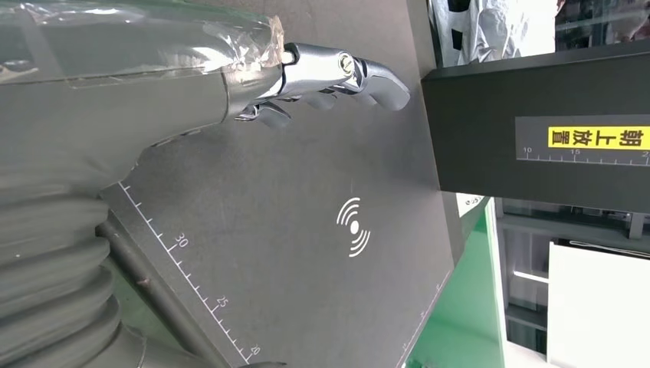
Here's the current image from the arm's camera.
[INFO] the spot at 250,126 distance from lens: 0.200 meters
